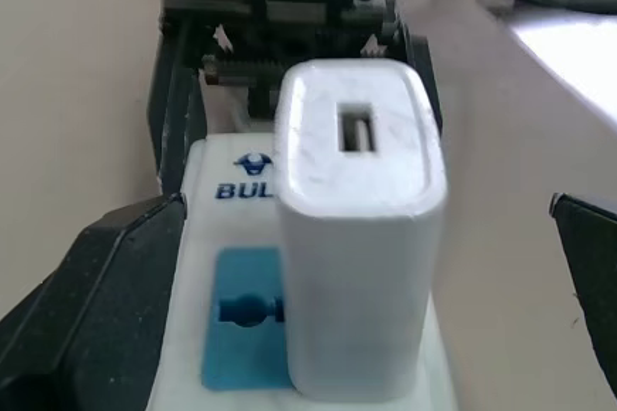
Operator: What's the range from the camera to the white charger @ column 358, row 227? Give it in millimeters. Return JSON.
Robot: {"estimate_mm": 83}
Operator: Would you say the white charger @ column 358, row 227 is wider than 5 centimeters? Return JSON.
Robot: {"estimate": false}
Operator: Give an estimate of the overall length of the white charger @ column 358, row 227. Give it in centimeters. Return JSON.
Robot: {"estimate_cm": 6.6}
